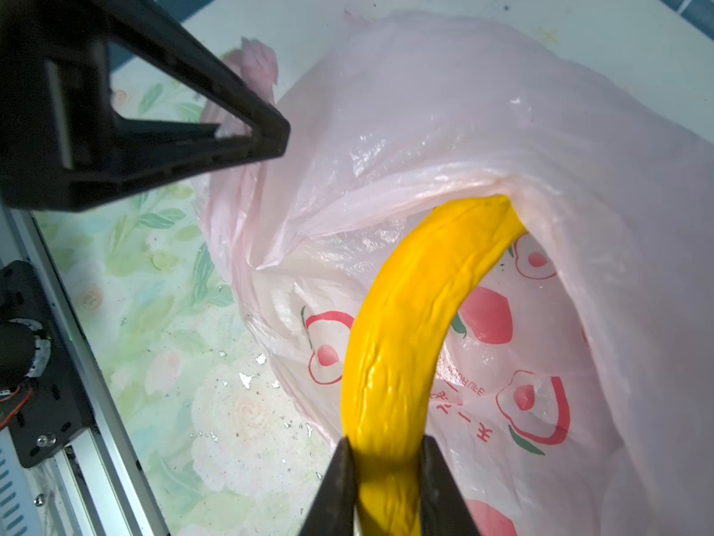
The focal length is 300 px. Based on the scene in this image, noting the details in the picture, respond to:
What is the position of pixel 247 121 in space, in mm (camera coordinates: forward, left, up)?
(122, 41, 52)

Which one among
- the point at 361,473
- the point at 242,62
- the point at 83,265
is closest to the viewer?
the point at 361,473

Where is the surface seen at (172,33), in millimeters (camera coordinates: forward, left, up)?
(97, 54, 64)

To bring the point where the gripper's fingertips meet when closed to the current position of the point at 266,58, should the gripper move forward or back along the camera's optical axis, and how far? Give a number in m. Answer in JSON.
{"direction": "forward", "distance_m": 0.036}

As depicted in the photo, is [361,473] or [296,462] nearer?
[361,473]

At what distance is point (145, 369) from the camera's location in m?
0.32

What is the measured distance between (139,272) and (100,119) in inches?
11.90

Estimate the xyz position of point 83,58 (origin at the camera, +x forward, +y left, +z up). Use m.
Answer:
(0.087, 0.070, 0.050)

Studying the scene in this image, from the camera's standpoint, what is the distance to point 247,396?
297mm

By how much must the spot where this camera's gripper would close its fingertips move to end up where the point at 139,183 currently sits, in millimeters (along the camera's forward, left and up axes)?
(22, 83, 81)

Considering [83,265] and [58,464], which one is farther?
[83,265]

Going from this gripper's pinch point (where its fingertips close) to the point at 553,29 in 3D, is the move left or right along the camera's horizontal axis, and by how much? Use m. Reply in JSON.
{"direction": "right", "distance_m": 0.218}

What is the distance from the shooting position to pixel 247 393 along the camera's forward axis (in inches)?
11.73

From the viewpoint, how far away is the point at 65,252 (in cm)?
37.5

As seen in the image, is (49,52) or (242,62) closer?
(49,52)

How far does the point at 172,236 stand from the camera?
1.167ft

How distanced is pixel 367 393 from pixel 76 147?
10.9cm

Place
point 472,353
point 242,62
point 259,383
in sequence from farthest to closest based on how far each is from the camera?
point 259,383 > point 472,353 > point 242,62

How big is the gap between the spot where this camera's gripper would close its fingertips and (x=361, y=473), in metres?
0.02

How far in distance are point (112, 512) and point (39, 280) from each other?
246mm

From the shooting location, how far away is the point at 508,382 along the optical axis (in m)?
0.26

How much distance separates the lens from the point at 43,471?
0.31 m

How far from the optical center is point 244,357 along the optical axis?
30.7 centimetres

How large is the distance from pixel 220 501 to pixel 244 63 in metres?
0.32

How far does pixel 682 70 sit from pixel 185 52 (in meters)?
0.47

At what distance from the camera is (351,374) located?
81 mm

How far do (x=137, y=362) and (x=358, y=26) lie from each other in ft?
1.43
